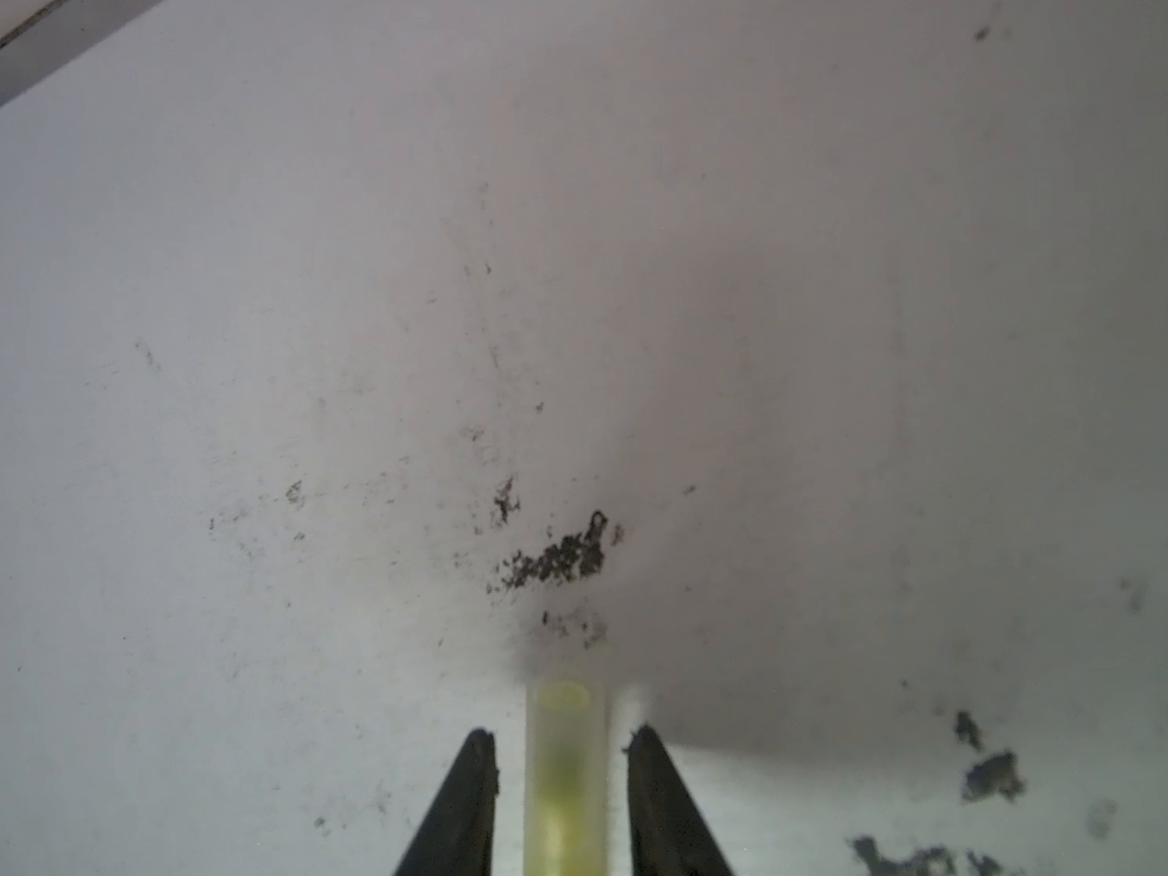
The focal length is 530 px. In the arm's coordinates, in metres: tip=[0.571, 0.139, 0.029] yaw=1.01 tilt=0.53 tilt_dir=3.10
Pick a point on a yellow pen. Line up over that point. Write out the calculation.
Yellow pen: at (566, 805)
Where the gripper would land: (568, 745)
Error right in the image ≈ -0.001 m
Error up in the image ≈ -0.010 m
Image right, in the arm's axes = (cos(yaw), sin(yaw)) = (cos(1.01), sin(1.01)) = (0.532, 0.847)
Image up, in the arm's axes = (-sin(yaw), cos(yaw)) = (-0.847, 0.532)
Move = error right · image right + error up · image up = -0.001 · (0.532, 0.847) + (-0.010) · (-0.847, 0.532) = (0.008, -0.006) m
New position = tip + move = (0.571, 0.139) + (0.008, -0.006) = (0.579, 0.133) m
Length of the move = √(0.008² + (-0.006)²) = 0.010 m
Lined up before the move (within 0.02 m)? 0.010 < 0.02, so yes
